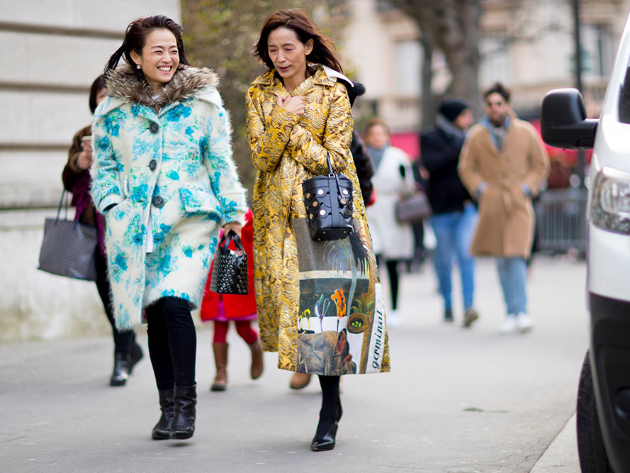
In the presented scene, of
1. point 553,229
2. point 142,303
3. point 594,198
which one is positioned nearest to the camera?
point 594,198

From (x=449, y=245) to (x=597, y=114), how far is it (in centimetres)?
4393

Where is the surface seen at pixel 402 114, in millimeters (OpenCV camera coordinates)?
(3185, -4454, 76517)

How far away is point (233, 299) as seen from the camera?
41.5 ft

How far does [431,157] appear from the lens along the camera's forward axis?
2060 cm

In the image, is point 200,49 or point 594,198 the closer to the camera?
point 594,198

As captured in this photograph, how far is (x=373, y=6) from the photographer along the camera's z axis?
253ft

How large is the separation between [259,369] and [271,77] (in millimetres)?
3566

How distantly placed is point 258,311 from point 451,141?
423 inches

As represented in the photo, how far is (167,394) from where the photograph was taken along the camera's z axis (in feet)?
32.6

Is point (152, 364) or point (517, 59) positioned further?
point (517, 59)

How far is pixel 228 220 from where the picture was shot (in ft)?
32.1

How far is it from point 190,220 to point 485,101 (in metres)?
9.73

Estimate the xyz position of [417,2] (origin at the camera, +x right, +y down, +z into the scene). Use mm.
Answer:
(1988, -4524, 40510)

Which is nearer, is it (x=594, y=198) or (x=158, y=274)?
(x=594, y=198)

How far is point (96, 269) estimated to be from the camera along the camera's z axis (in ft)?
39.5

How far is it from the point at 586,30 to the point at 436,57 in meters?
6.00

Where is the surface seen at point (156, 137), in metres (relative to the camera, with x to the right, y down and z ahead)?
(-0.73, -0.46, 9.64)

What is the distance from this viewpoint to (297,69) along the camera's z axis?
32.0ft

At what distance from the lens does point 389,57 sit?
77764mm

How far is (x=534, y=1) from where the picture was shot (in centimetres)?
6210

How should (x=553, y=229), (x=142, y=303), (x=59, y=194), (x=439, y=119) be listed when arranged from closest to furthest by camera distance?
(x=142, y=303) < (x=59, y=194) < (x=439, y=119) < (x=553, y=229)

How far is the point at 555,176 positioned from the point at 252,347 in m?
24.9
